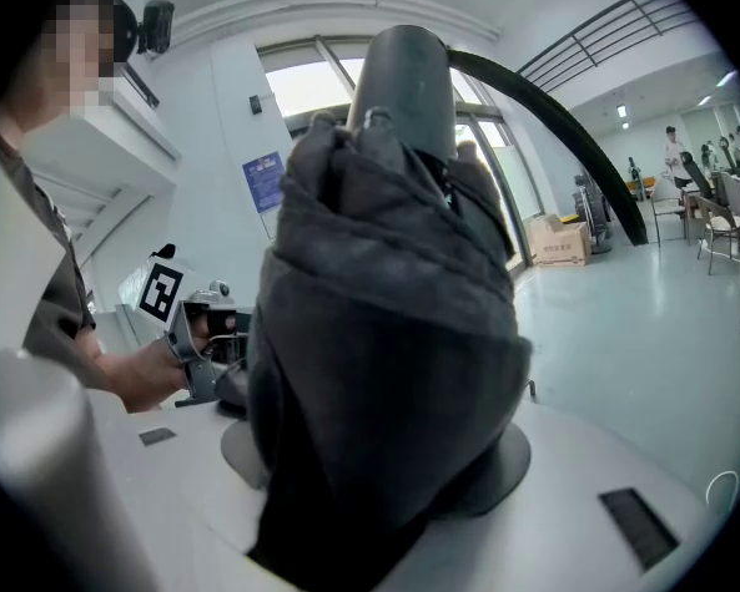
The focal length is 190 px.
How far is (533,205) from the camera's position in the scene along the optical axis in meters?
2.435

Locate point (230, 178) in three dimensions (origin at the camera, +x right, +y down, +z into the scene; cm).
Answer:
(-111.9, -92.1, 114.9)

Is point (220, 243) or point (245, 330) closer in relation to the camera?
point (245, 330)

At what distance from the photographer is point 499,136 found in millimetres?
2247

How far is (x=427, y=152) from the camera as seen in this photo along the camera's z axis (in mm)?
91

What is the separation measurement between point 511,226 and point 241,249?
11.304 ft

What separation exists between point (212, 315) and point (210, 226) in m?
1.555

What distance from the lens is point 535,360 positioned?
105.8 cm

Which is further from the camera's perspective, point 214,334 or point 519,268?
point 519,268

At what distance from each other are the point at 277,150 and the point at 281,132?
0.207 meters

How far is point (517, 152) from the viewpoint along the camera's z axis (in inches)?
90.03

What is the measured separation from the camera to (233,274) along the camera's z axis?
122.9 centimetres

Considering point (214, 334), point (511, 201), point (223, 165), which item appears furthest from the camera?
point (511, 201)

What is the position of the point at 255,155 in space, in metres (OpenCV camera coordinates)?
(-0.945, -1.138, 1.176)

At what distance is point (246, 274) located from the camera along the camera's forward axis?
1253 mm

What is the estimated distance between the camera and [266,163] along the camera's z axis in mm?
1207

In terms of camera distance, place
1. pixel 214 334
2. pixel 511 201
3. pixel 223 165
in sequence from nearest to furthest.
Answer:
pixel 214 334
pixel 223 165
pixel 511 201

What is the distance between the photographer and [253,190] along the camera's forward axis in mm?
1208

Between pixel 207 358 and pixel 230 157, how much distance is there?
1822 mm

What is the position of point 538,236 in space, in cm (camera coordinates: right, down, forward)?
(242.6, -85.5, 207.4)

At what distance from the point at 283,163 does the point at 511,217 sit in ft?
10.168

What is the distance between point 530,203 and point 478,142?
4.545 feet
